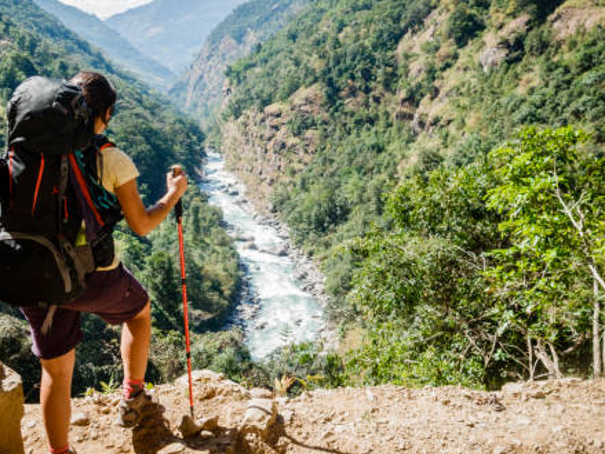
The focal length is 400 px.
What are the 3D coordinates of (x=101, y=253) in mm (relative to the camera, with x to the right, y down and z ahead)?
(-1048, 136, 2000)

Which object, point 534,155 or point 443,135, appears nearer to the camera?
point 534,155

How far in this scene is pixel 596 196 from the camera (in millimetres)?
4494

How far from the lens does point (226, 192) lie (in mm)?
75936

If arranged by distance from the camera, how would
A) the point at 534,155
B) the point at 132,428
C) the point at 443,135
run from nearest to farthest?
1. the point at 132,428
2. the point at 534,155
3. the point at 443,135

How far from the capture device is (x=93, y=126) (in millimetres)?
1772

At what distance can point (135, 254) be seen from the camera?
38988 mm

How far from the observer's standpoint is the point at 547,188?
4.28 metres

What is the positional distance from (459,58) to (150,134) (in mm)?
52630

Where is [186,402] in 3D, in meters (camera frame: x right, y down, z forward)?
(-0.93, 1.40, 3.17)

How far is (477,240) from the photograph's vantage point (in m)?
6.44

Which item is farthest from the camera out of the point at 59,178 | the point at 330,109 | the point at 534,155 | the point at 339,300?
the point at 330,109

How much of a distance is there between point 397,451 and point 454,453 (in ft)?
1.04

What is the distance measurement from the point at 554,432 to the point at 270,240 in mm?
53287

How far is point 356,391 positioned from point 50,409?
2.28 m

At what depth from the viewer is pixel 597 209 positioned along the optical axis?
14.2 feet

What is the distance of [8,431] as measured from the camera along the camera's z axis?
1.84 m

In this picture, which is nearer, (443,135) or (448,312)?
(448,312)

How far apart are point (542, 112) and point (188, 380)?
45583 millimetres

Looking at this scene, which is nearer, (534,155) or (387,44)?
(534,155)

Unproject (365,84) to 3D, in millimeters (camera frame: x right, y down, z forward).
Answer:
(11126, -25550, 72883)

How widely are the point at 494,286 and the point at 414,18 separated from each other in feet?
262

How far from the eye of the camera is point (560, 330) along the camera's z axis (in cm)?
451
